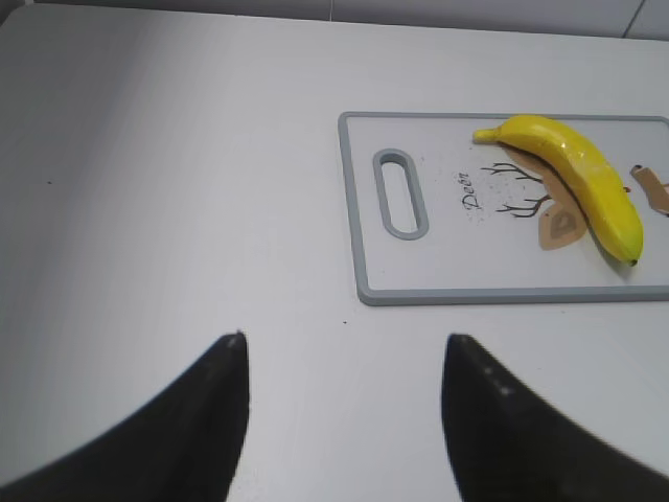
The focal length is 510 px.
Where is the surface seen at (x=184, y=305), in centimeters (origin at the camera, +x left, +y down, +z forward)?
(11.2, 5.2, 37.7)

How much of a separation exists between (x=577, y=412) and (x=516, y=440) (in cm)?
32.0

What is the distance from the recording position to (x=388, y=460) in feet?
1.053

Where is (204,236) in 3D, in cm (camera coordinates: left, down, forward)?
(10.9, 0.1, 41.9)

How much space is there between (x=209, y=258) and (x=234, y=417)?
1.024ft

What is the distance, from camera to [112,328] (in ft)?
1.185

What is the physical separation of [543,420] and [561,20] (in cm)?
74.4

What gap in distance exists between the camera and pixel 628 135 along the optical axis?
0.549 metres

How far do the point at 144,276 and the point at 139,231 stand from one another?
0.150 ft

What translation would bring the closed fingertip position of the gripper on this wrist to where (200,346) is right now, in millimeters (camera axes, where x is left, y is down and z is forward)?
(98, 45, 238)

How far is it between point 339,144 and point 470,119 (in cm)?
14.7

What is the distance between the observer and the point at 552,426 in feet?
0.263

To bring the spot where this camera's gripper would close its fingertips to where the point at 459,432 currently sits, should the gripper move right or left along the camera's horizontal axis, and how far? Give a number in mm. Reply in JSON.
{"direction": "right", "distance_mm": 23}

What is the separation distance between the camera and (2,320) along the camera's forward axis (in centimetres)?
35.8

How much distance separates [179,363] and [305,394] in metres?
0.088

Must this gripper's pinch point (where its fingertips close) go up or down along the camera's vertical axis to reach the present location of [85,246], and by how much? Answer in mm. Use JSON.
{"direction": "up", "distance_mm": 24}

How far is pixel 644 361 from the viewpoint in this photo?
0.383 metres

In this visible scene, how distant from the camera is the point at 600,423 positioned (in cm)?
34.9

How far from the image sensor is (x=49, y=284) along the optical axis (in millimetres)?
379

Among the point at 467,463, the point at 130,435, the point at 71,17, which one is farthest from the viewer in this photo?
the point at 71,17

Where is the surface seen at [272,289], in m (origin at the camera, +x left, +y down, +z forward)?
(0.050, 0.041, 0.393)

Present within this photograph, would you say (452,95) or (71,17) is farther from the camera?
(71,17)

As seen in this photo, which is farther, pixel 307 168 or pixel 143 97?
pixel 143 97

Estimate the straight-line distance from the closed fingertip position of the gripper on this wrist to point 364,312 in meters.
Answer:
0.269

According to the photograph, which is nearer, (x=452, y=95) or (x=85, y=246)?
(x=85, y=246)

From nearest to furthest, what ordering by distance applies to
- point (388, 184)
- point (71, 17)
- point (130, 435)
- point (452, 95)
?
point (130, 435), point (388, 184), point (452, 95), point (71, 17)

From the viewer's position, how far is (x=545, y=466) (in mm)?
69
